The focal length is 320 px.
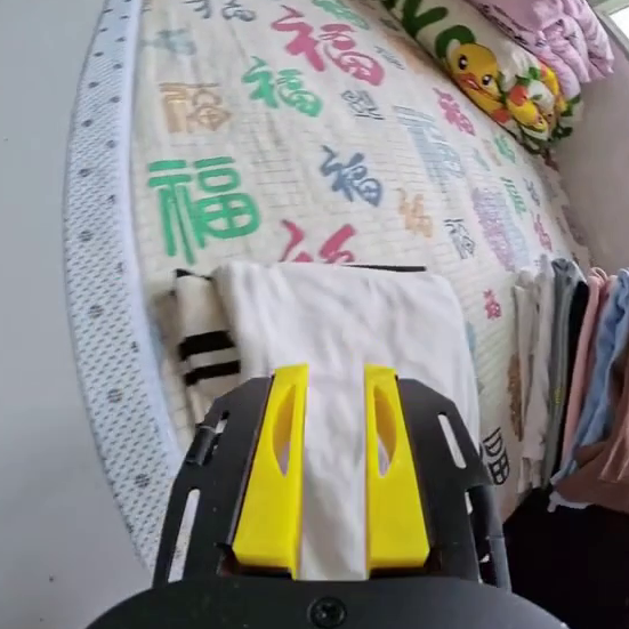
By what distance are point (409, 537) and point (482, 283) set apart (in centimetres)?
41.8

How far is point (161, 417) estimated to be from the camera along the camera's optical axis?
7.20 inches

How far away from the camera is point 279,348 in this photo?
8.78 inches

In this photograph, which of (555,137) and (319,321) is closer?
(319,321)

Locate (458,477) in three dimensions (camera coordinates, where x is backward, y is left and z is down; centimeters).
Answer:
(-6.9, -3.7, 4.1)

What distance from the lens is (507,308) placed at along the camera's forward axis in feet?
1.40

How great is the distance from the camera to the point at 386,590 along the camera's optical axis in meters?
0.04

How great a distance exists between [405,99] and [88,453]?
59.0 cm

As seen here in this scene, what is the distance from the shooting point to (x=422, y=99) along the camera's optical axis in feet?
1.58

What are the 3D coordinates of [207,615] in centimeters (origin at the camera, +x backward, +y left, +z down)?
(-3.8, 2.0, 5.1)

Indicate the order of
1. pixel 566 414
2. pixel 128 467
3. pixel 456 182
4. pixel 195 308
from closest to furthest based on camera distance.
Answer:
pixel 128 467 → pixel 195 308 → pixel 566 414 → pixel 456 182

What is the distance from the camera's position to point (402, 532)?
2.26 inches

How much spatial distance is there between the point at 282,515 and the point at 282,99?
0.38m

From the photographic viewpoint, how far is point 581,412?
12.90 inches

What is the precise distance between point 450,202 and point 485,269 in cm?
10.9

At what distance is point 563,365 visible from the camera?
36.7 centimetres

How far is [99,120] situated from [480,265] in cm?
47.0

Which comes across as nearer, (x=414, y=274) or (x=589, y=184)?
(x=414, y=274)

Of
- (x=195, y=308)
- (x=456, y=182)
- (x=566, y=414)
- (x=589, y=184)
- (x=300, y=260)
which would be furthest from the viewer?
(x=589, y=184)

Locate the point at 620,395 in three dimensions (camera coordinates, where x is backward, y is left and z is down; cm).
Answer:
(-29.7, -41.3, 9.3)

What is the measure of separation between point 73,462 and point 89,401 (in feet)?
0.13

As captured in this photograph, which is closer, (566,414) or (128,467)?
(128,467)

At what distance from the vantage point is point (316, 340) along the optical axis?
242 millimetres
